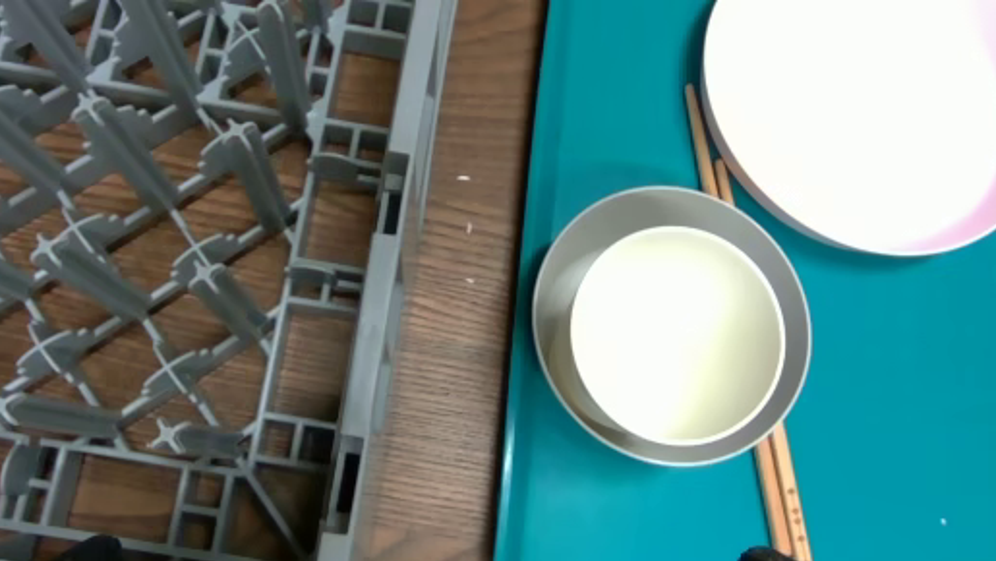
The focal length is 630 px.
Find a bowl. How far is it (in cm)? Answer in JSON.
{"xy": [656, 229], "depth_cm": 22.2}
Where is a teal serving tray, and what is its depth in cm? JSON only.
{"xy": [919, 422], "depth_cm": 31.3}
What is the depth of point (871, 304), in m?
0.323
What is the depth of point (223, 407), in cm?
28.6
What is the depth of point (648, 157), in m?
0.329
